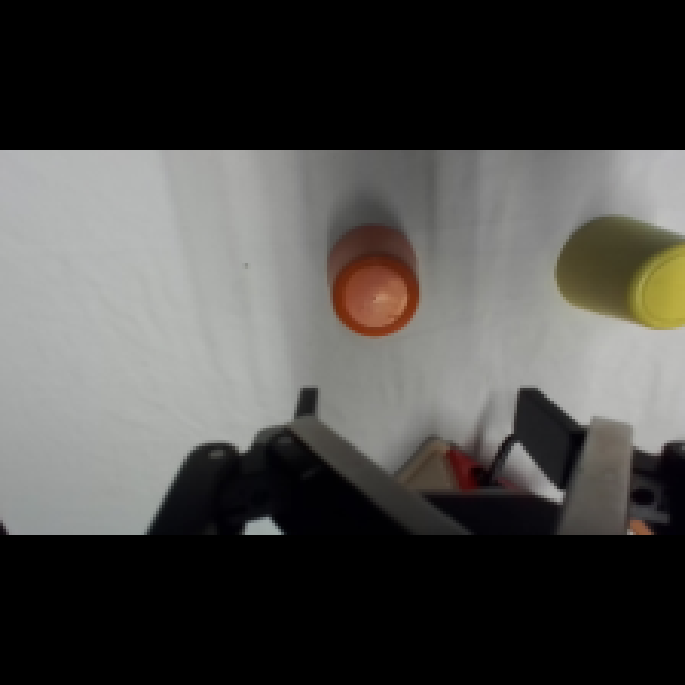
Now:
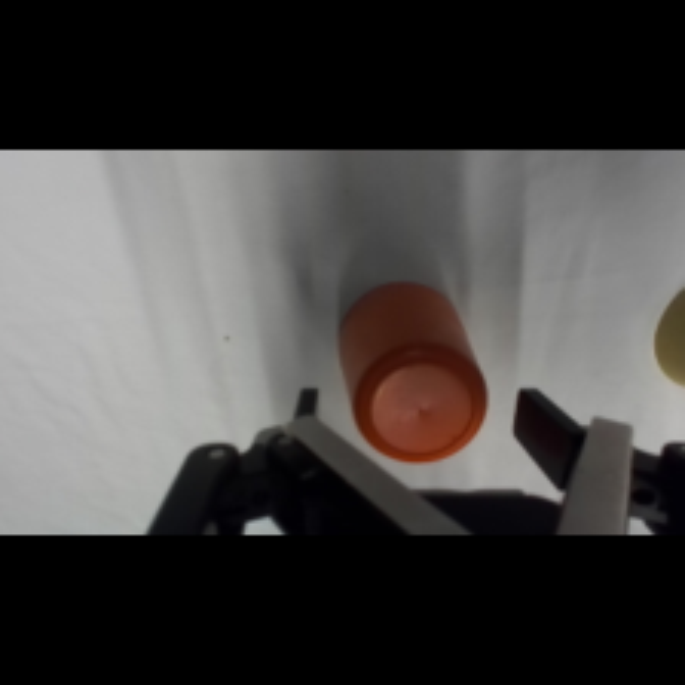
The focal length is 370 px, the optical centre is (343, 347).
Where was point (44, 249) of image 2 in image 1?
[117, 197]
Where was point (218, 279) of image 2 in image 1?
[241, 221]
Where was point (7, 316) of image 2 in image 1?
[88, 248]
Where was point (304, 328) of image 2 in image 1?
[303, 258]
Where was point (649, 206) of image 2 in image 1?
[546, 169]
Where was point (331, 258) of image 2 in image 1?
[323, 206]
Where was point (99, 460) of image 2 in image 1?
[151, 360]
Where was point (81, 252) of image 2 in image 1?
[143, 200]
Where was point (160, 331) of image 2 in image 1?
[199, 260]
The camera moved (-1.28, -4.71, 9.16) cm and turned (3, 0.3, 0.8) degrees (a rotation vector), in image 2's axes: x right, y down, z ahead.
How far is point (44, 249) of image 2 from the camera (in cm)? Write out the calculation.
In image 1: (117, 197)
Lens distortion: small
Corrected for the turn = (117, 197) rotated by (-3, -0.3, -0.8) degrees = (117, 222)
Shift in x = 117 - 44 = 73 px
Pixels from centre = 117 - 343 = -226 px
Depth = (focal length × move right - pixels from centre × move ahead) / shift = (370 × (-1.28) - (-226) × 9.16) / 73 = (-473.6 - (-2070.16)) / 73 = 1596.56 / 73 = 21.9 cm
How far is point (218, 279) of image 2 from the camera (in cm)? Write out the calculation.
In image 1: (241, 221)
Lens distortion: small
Corrected for the turn = (241, 221) rotated by (-3, -0.3, -0.8) degrees = (239, 244)
Shift in y = 244 - 279 = -35 px
Pixels from centre = 244 - 347 = -103 px
Depth = (focal length × move down - pixels from centre × move ahead) / shift = (370 × (-4.71) - (-103) × 9.16) / (-35) = (-1742.7 - (-943.48)) / (-35) = -799.22 / (-35) = 22.8 cm
